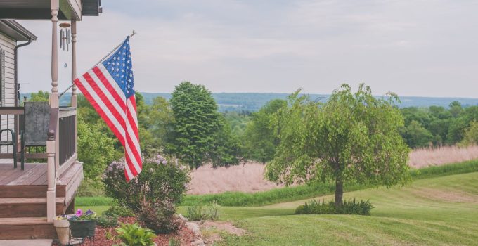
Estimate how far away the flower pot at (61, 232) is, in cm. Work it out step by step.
Opposite edges: (61, 219), (62, 244)
Physical size: about 37.4 cm
Apparent size = sqrt((62 - 61)^2 + (244 - 219)^2) = 25 px
Focal length: about 540 px
Distance = focal length * physical size / apparent size = 540 * 37.4 / 25 = 807.8 cm
